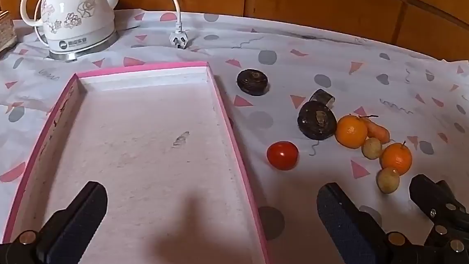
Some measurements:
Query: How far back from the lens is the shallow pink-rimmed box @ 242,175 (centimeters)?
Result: 18.8 centimeters.
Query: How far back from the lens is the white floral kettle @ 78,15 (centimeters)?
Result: 37.9 centimeters.
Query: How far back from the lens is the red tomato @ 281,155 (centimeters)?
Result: 22.8 centimeters.
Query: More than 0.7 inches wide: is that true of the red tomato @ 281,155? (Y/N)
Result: Y.
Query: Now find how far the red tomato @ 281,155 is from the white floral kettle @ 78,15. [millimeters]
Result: 395 millimeters.
